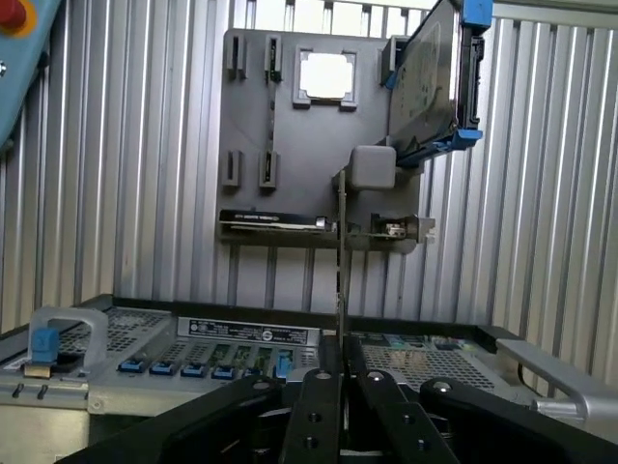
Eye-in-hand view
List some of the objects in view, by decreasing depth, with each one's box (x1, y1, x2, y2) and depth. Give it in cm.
hard drive: [387, 0, 492, 167]; 27.2 cm
metal server chassis: [0, 296, 618, 463]; 22.7 cm

